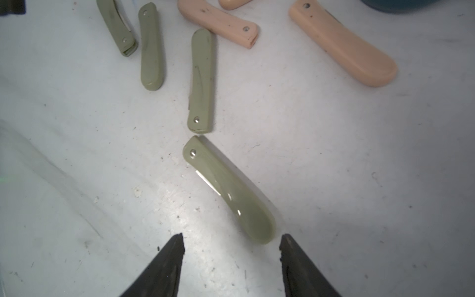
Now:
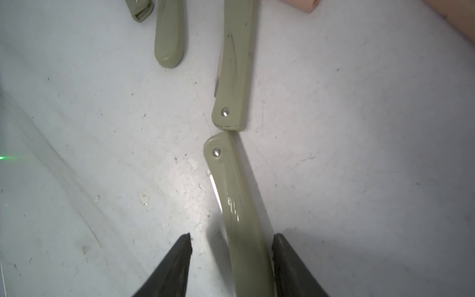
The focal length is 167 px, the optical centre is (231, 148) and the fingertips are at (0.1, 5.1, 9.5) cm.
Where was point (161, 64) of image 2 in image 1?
[146, 88]
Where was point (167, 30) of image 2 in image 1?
[150, 62]
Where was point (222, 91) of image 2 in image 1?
[193, 105]
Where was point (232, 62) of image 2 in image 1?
[199, 85]
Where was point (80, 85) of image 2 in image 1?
[76, 108]
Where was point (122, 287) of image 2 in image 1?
[121, 267]
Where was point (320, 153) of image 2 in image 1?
[263, 141]
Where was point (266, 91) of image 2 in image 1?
[225, 103]
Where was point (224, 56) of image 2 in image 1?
[193, 80]
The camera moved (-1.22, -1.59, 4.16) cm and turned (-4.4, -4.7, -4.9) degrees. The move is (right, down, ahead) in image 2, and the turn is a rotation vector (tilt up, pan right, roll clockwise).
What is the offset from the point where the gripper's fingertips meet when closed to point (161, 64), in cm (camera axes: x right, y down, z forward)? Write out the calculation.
Same point in image 1: (146, 88)
Lens distortion: small
With the camera's turn undone = (146, 88) rotated by (4.4, 4.7, 4.9) degrees = (166, 69)
Parallax in x = 166 - 161 = 5 px, too small to triangulate
Estimated depth ≈ 12.9 cm
Right of the camera ≈ -5.4 cm
Down from the camera ≈ -6.1 cm
Offset = (right, down, depth) - fingertips = (-5.4, -6.1, 12.9) - (0.1, 5.1, 9.5) = (-5.5, -11.2, 3.4) cm
Between the fingers? no
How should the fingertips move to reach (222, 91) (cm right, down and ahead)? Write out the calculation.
Same point in image 1: (193, 105)
Lens distortion: small
With the camera's turn undone = (193, 105) rotated by (4.4, 4.7, 4.9) degrees = (211, 89)
Parallax in x = 211 - 222 = -11 px
Pixels from centre = 211 - 231 = -20 px
Depth = (focal length · move right - pixels from centre · move ahead) / parallax = (167 · (-1.22) - (-20) · 4.16) / (-11) = (-203.74 - (-83.2)) / (-11) = -120.54 / (-11) = 11.0 cm
Right of the camera ≈ -0.6 cm
Down from the camera ≈ -3.5 cm
Offset = (right, down, depth) - fingertips = (-0.6, -3.5, 11.0) - (0.1, 5.1, 9.5) = (-0.7, -8.6, 1.5) cm
Between the fingers? no
